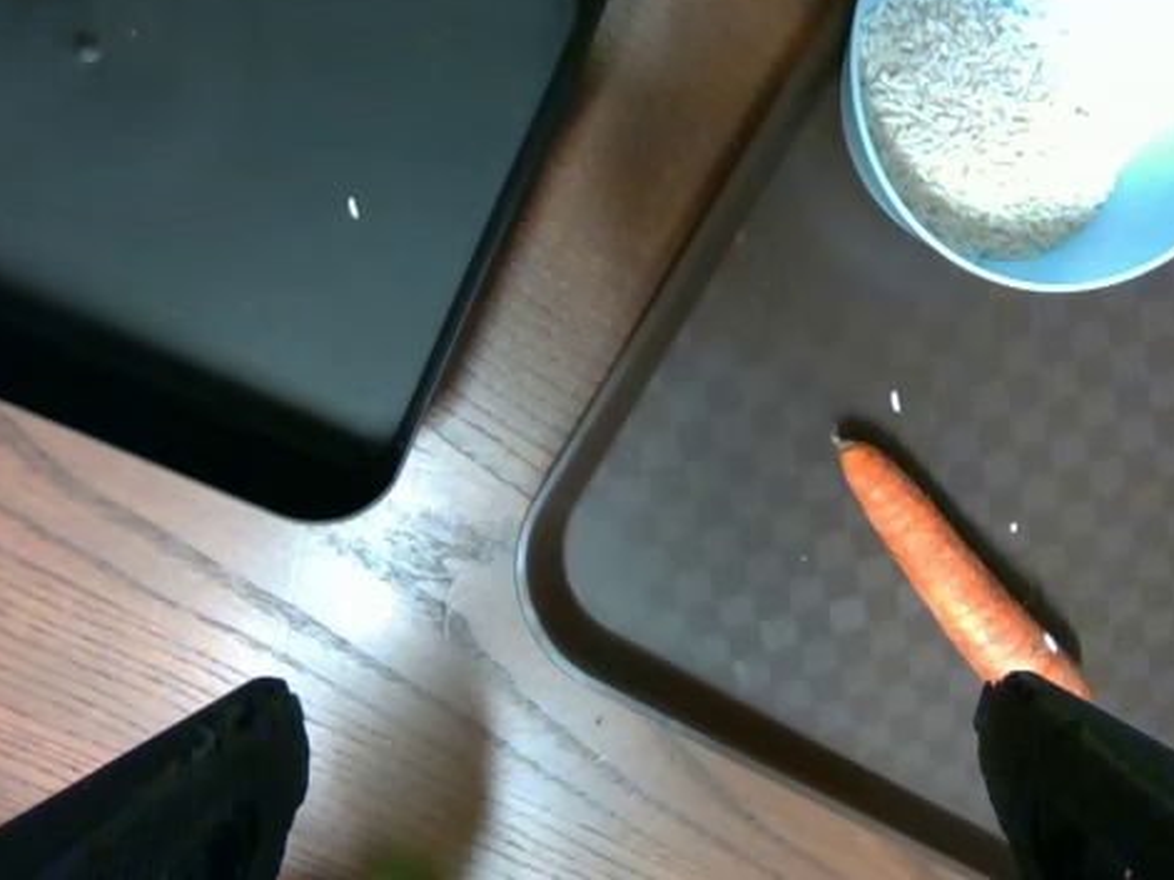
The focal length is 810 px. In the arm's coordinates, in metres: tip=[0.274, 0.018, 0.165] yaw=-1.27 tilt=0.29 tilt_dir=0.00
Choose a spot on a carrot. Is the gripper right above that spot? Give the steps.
Carrot: pixel (1005, 644)
Going straight down, the gripper lands at: (588, 444)
Gap right in the picture ≈ 0.135 m
Gap up in the picture ≈ -0.063 m
Picture right, in the arm's axes = (cos(yaw), sin(yaw)) = (cos(-1.27), sin(-1.27)) = (0.296, -0.955)
Picture up, in the arm's axes = (-sin(yaw), cos(yaw)) = (0.955, 0.296)
Move = gap right * picture right + gap up * picture up = 0.135 * (0.296, -0.955) + (-0.063) * (0.955, 0.296) = (-0.020, -0.148) m
New position = tip + move = (0.274, 0.018) + (-0.020, -0.148) = (0.254, -0.130) m
Distance to move = sqrt((-0.020)^2 + (-0.148)^2) = 0.149 m
Lined up (within 0.02 m)? 0.149 >= 0.02, so no
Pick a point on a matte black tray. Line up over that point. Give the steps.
Matte black tray: pixel (1160, 427)
Going straight down, the gripper lands at: (588, 444)
Gap right in the picture ≈ 0.197 m
Gap up in the picture ≈ 0.005 m
Picture right, in the arm's axes = (cos(yaw), sin(yaw)) = (cos(-1.27), sin(-1.27)) = (0.296, -0.955)
Picture up, in the arm's axes = (-sin(yaw), cos(yaw)) = (0.955, 0.296)
Move = gap right * picture right + gap up * picture up = 0.197 * (0.296, -0.955) + 0.005 * (0.955, 0.296) = (0.063, -0.187) m
New position = tip + move = (0.274, 0.018) + (0.063, -0.187) = (0.337, -0.169) m
Distance to move = sqrt(0.063^2 + (-0.187)^2) = 0.197 m
Lined up before the move (within 0.02 m)? 0.197 >= 0.02, so no
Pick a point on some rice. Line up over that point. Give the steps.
Rice: pixel (998, 165)
Going straight down, the gripper lands at: (588, 444)
Gap right in the picture ≈ 0.122 m
Gap up in the picture ≈ 0.088 m
Picture right, in the arm's axes = (cos(yaw), sin(yaw)) = (cos(-1.27), sin(-1.27)) = (0.296, -0.955)
Picture up, in the arm's axes = (-sin(yaw), cos(yaw)) = (0.955, 0.296)
Move = gap right * picture right + gap up * picture up = 0.122 * (0.296, -0.955) + 0.088 * (0.955, 0.296) = (0.120, -0.090) m
New position = tip + move = (0.274, 0.018) + (0.120, -0.090) = (0.394, -0.072) m
Distance to move = sqrt(0.120^2 + (-0.090)^2) = 0.150 m
Lined up before the move (within 0.02 m)? 0.150 >= 0.02, so no
